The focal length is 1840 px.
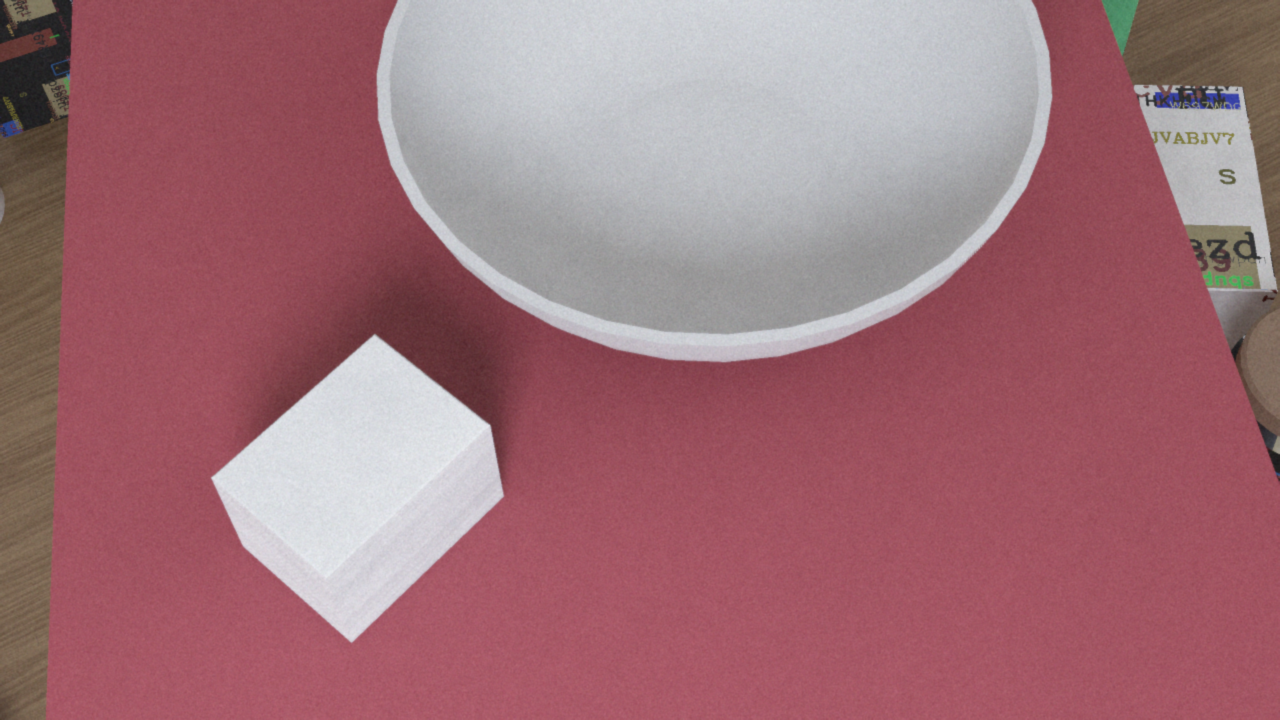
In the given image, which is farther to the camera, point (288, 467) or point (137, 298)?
point (137, 298)

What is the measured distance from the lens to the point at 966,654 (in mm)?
405

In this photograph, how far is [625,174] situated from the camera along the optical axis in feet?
1.55

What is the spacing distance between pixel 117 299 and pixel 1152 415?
0.26 m

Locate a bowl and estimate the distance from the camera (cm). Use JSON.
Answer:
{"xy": [713, 157], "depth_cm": 47.6}

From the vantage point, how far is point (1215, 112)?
91.0cm

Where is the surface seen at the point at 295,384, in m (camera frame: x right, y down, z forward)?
(-0.083, 0.006, 0.447)

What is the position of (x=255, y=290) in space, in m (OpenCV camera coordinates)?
(-0.096, -0.017, 0.462)

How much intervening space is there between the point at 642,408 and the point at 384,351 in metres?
0.07

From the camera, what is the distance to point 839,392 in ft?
1.45

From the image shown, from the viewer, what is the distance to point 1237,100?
0.91 m

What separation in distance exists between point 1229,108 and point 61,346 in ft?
2.10

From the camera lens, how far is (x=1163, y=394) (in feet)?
1.44

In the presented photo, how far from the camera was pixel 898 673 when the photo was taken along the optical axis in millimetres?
403

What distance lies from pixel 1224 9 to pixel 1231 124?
165 mm

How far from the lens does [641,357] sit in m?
0.45

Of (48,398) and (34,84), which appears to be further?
(34,84)

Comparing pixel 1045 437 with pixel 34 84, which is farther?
pixel 34 84
